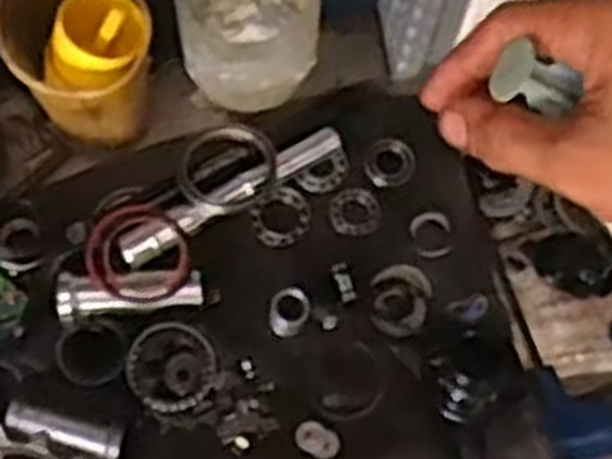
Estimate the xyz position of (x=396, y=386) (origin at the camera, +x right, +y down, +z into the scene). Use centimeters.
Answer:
(4.4, 7.7, 55.2)

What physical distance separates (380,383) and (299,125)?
149 millimetres

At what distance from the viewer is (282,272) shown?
57.3 centimetres

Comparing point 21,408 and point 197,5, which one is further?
point 197,5

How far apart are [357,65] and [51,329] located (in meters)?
0.23

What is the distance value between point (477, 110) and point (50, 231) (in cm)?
24.3

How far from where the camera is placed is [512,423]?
52.7 cm

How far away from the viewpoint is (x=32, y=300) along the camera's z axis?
54.2 cm

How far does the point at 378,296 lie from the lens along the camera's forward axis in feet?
1.88

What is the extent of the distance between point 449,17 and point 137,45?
0.491 ft

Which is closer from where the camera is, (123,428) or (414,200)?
(123,428)

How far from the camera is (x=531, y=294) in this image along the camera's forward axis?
1.897ft

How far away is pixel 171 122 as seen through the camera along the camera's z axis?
613 millimetres

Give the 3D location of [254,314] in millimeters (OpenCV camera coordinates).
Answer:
(-26, 42, 559)

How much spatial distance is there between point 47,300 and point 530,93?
263mm

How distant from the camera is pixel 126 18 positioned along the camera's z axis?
52.1 cm

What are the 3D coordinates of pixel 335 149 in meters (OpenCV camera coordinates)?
(0.015, -0.042, 0.586)

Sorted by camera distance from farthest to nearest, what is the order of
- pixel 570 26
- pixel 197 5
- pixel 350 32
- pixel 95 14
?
1. pixel 350 32
2. pixel 197 5
3. pixel 95 14
4. pixel 570 26

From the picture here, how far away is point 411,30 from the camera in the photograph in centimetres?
56.8

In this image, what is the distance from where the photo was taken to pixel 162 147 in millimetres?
616

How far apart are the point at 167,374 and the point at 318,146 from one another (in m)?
0.14

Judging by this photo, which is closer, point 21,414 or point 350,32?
point 21,414

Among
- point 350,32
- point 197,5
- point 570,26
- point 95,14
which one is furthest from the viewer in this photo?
point 350,32
